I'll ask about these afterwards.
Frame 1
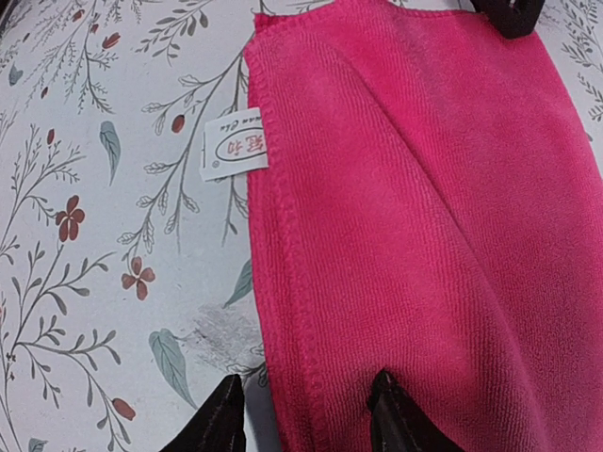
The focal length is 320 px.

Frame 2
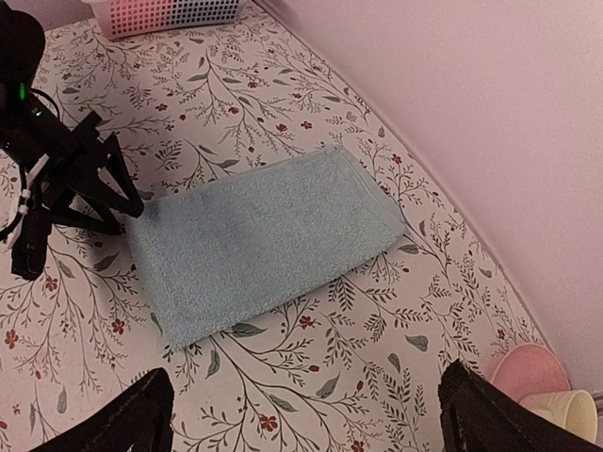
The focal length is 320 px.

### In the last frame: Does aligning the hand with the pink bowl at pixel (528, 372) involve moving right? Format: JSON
{"result": true}

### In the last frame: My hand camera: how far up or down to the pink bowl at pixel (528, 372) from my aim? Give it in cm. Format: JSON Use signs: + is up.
{"up_cm": -23}

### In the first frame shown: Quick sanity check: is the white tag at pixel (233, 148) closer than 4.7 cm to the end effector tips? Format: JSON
{"result": false}

